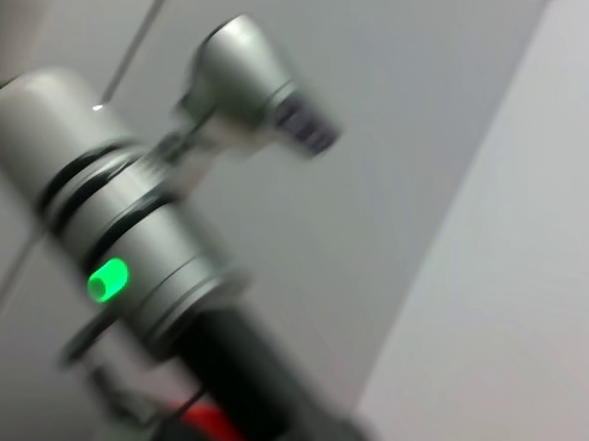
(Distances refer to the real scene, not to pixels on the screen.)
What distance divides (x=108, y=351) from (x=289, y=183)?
0.219m

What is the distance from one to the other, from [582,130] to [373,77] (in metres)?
0.209

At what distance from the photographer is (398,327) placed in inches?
29.40

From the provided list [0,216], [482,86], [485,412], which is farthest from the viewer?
[482,86]

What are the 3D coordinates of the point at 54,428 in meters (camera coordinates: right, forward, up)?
(-0.196, 0.592, -0.170)

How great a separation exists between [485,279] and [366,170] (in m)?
0.157

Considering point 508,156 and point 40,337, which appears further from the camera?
point 508,156

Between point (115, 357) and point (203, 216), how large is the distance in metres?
0.142

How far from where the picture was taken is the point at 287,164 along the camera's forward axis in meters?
0.667

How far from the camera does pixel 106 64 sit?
0.590 metres

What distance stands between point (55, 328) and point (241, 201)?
0.624 feet

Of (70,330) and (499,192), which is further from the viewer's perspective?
(499,192)

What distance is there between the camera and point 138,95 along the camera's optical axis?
0.599 meters

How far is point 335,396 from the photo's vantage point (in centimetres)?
72.6

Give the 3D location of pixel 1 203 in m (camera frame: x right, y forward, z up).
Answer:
(-0.223, 0.553, 0.013)

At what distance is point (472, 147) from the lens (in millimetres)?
777

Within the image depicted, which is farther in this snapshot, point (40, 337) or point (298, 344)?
point (298, 344)

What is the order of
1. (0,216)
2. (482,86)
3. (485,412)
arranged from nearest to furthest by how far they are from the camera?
(0,216) → (485,412) → (482,86)

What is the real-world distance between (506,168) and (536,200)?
5.3cm

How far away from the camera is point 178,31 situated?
1.986 feet

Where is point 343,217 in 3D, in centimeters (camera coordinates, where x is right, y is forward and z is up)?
(4.8, 70.5, 0.3)

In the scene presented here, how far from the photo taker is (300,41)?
0.654 metres

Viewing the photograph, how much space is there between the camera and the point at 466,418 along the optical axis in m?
0.666
